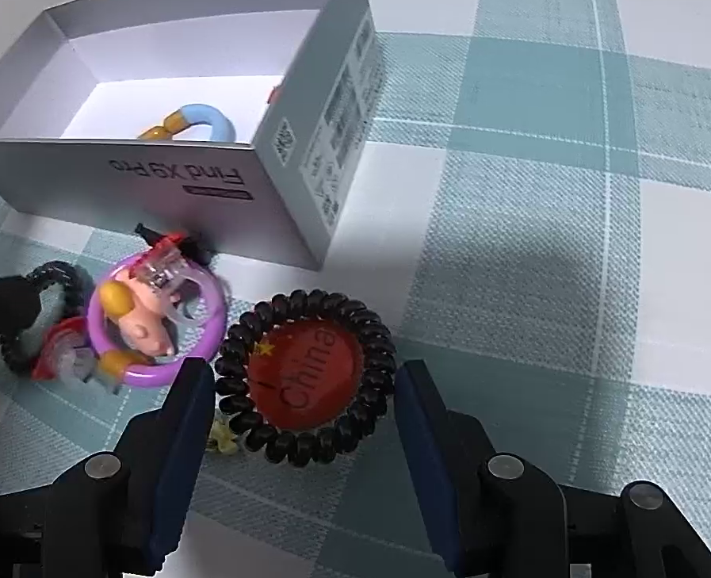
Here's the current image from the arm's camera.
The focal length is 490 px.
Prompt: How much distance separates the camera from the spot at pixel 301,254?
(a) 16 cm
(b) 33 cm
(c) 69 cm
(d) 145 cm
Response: (a) 16 cm

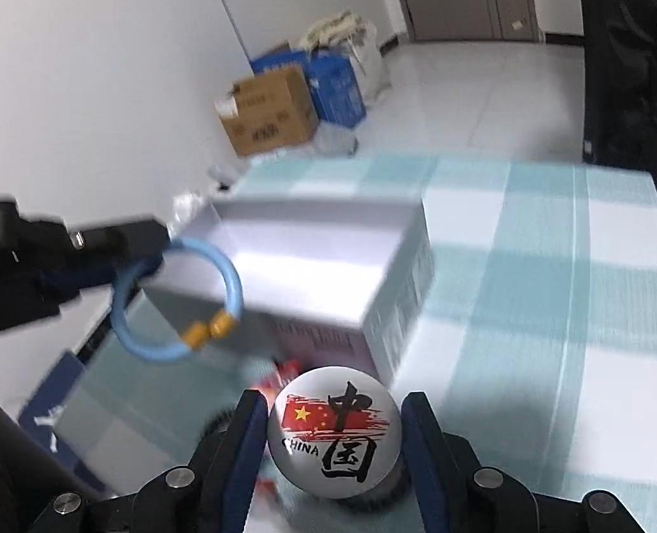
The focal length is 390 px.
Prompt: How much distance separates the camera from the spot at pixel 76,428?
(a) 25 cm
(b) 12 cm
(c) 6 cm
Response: (a) 25 cm

